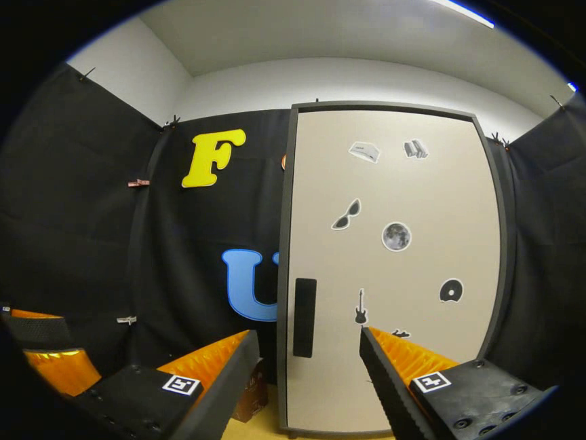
Which is more close to camera, the surface at 379,288 or the surface at 282,250?
Options: the surface at 282,250 | the surface at 379,288
the surface at 379,288
I want to know how far the surface at 290,189 is from the camera.
Options: 21.8 in | 13.7 in | 8.6 in
13.7 in
Please give distance of the surface at 282,250 from the surface at 407,328.
Options: 9.4 in | 30.0 in | 13.8 in | 20.4 in
9.4 in
In this picture, how far from the camera is the surface at 407,328?
Options: 10.0 in | 3.5 in | 5.9 in
10.0 in
Depth reading at the surface at 340,226?
Options: 12.4 in | 47.5 in | 6.4 in | 24.3 in
12.4 in
Looking at this photo, what's the depth of the surface at 148,293?
Options: 221.2 in | 31.3 in | 115.2 in | 60.0 in
31.3 in
If I'm looking through this camera, how far away is the surface at 146,250?
Options: 20.9 in | 33.1 in
33.1 in
